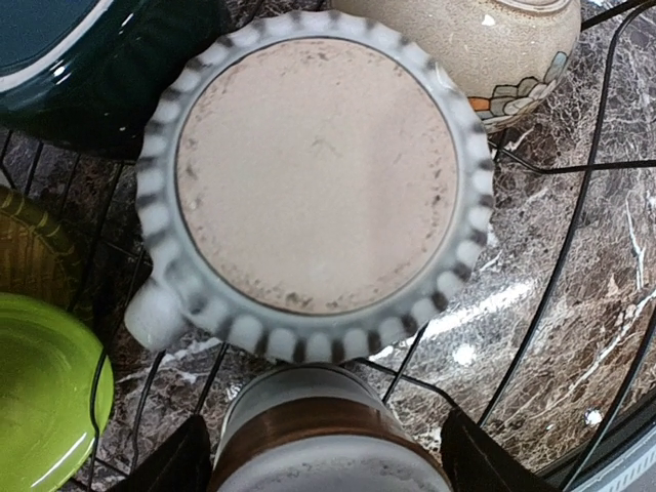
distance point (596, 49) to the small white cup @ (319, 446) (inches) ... 11.2
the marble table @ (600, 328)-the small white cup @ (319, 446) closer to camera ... small white cup
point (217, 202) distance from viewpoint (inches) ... 2.6
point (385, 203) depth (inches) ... 2.7
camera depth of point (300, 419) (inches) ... 2.9
